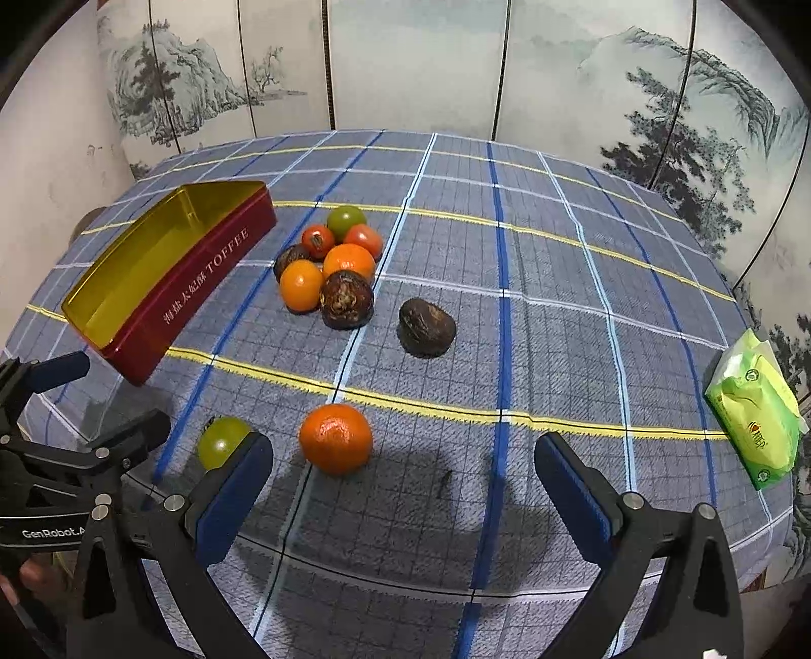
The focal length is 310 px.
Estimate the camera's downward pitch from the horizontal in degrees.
52 deg.

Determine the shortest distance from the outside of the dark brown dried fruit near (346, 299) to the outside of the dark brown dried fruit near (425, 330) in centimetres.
2.4 cm.

